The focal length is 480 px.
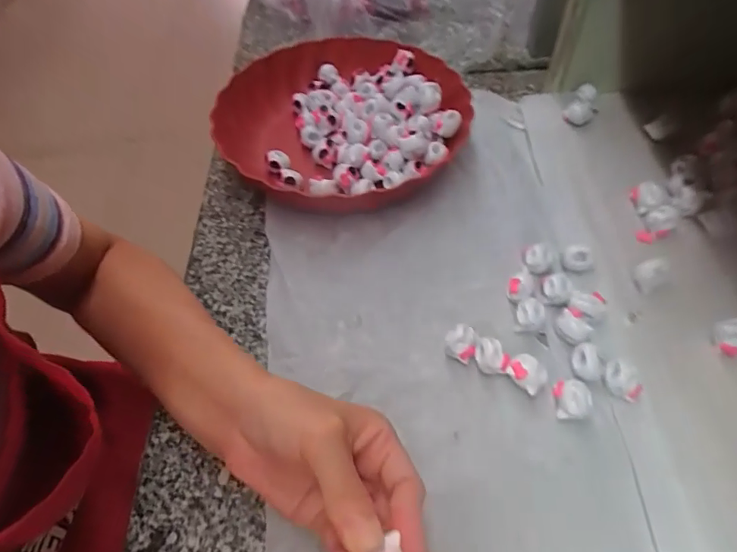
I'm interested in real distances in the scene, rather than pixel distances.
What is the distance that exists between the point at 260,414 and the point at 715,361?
30.2 centimetres

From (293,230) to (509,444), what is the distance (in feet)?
0.84

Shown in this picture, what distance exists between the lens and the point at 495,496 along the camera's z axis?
29.7 centimetres

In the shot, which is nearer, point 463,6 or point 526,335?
point 526,335

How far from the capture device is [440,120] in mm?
461

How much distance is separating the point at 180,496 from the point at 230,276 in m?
0.17

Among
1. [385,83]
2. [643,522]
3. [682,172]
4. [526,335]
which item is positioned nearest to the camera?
[643,522]

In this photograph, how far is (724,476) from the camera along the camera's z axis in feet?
0.95

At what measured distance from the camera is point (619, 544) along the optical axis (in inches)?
11.07

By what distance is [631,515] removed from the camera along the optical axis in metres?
0.29

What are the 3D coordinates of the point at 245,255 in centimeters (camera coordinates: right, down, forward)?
(-10.9, -1.8, 42.3)

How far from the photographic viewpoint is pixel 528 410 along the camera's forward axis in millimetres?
328

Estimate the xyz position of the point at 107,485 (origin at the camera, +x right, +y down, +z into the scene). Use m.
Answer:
(-0.170, 0.137, 0.312)

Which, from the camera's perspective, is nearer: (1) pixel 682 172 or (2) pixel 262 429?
(2) pixel 262 429

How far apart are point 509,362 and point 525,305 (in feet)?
0.16

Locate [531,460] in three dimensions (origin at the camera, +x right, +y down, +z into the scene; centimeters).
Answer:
(10.5, 11.9, 30.9)

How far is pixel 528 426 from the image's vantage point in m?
0.32

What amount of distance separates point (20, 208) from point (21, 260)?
33 millimetres

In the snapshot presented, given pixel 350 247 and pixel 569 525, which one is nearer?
pixel 569 525

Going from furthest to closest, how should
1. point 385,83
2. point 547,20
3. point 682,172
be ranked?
point 547,20 > point 385,83 > point 682,172

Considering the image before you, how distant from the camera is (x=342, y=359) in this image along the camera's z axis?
354mm

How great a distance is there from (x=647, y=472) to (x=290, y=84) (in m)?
0.48

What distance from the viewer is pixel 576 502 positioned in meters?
0.29
